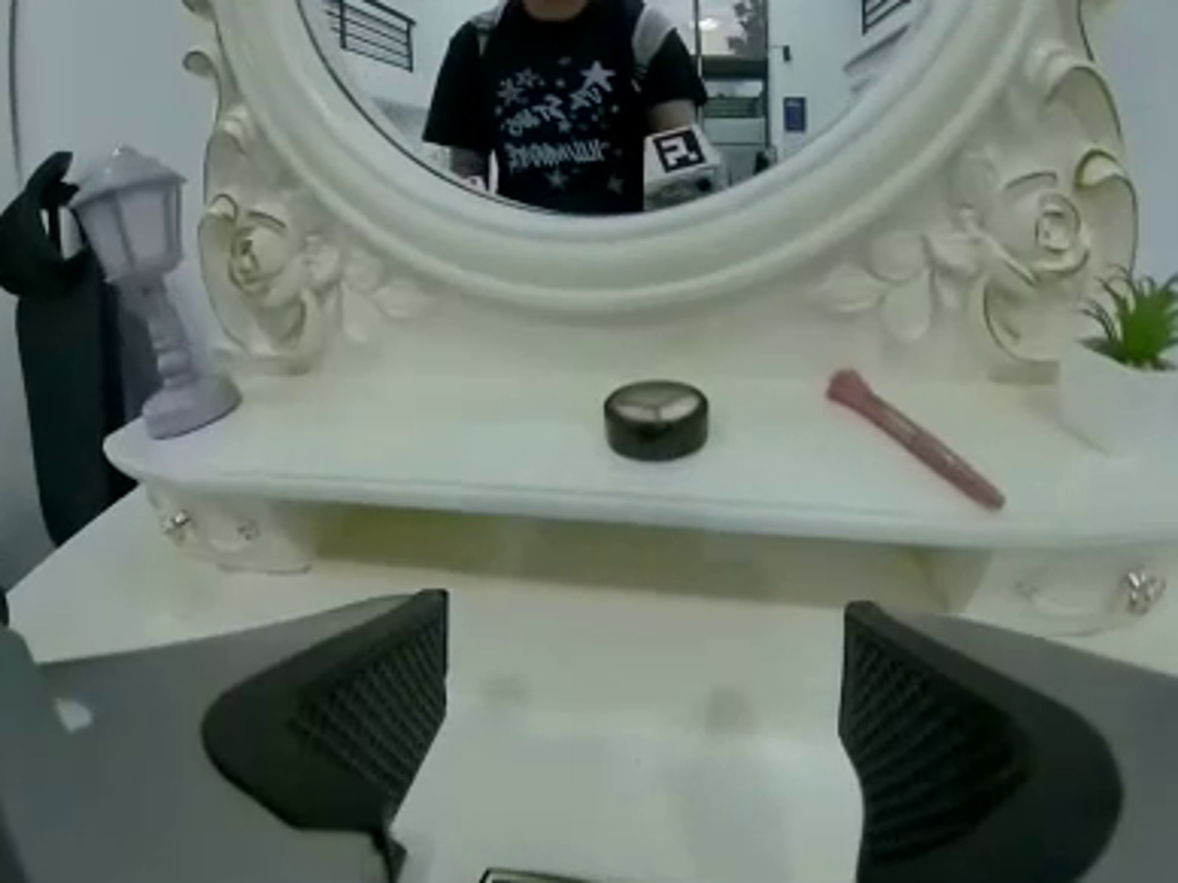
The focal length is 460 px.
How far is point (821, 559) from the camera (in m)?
0.251
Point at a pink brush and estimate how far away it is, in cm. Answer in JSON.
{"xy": [918, 435], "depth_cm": 18.8}
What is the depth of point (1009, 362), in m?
0.237
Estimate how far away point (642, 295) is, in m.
0.244
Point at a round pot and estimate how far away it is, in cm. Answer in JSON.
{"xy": [660, 417], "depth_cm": 19.8}
